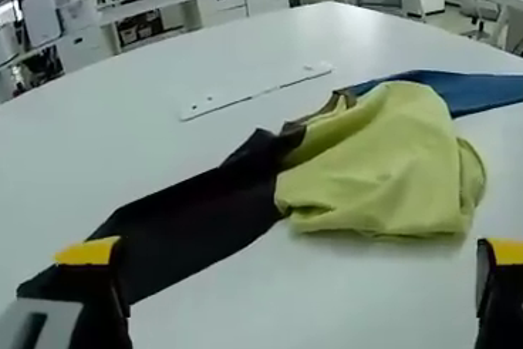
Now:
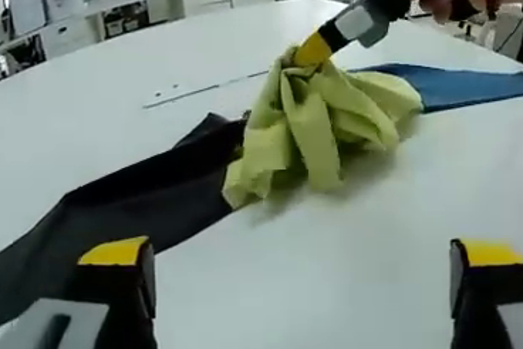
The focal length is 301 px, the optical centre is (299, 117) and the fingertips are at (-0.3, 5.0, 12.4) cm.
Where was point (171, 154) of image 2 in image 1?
[223, 170]
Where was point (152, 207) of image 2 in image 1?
[202, 220]
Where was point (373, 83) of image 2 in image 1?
[401, 93]
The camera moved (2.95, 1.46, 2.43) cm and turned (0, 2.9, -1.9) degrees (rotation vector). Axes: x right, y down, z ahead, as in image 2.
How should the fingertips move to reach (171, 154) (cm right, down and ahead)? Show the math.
In image 1: (223, 170)
Lens distortion: too large to triangulate
Depth ≈ 27.0 cm
Right of the camera ≈ -12.3 cm
Down from the camera ≈ 3.5 cm
Offset = (right, down, depth) − fingertips = (-12.3, 3.5, 27.0) − (-0.3, 5.0, 12.4) = (-12.0, -1.5, 14.6) cm
Would the fingertips close on that exact spot? no
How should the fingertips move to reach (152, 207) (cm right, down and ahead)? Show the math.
In image 1: (202, 220)
Lens distortion: too large to triangulate
Depth ≈ 25.0 cm
Right of the camera ≈ -13.8 cm
Down from the camera ≈ 8.4 cm
Offset = (right, down, depth) − fingertips = (-13.8, 8.4, 25.0) − (-0.3, 5.0, 12.4) = (-13.5, 3.4, 12.6) cm
Would the fingertips close on that exact spot? no
